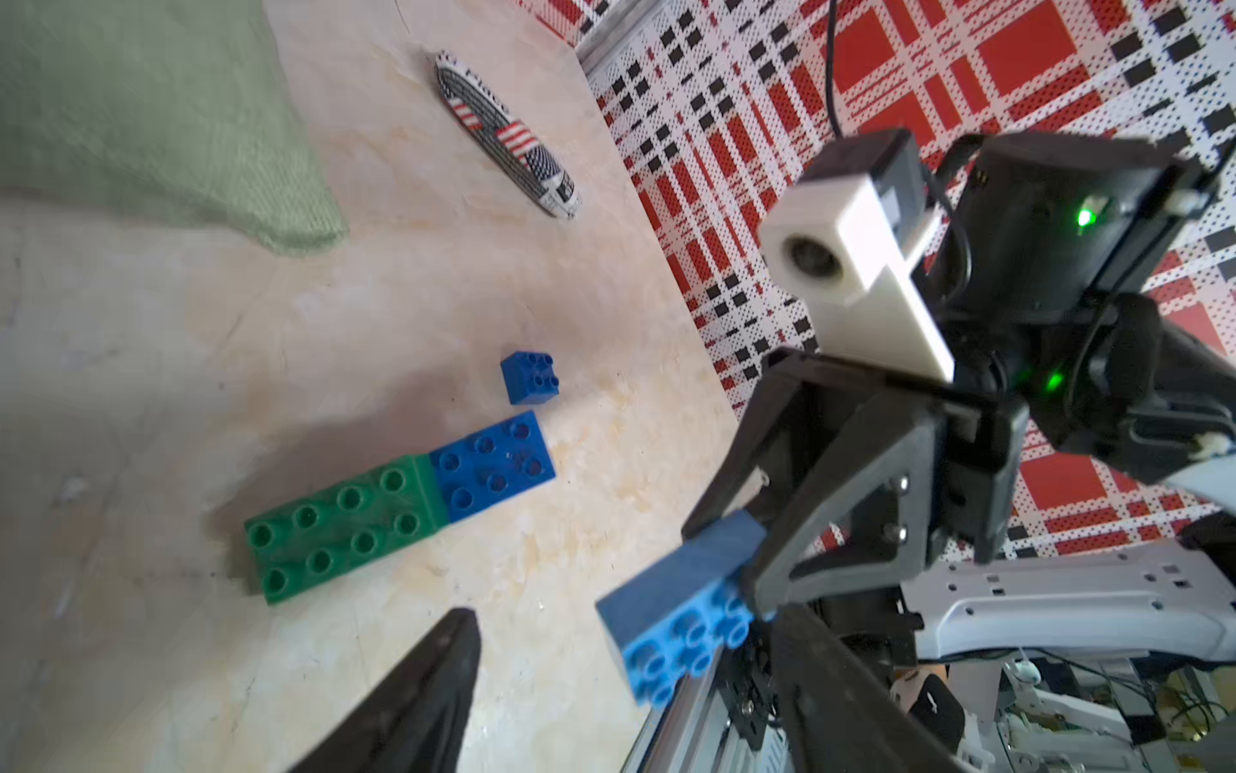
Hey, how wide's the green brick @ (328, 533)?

1.2 inches or so.

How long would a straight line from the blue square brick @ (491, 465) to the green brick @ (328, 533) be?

It comes to 2.5 inches.

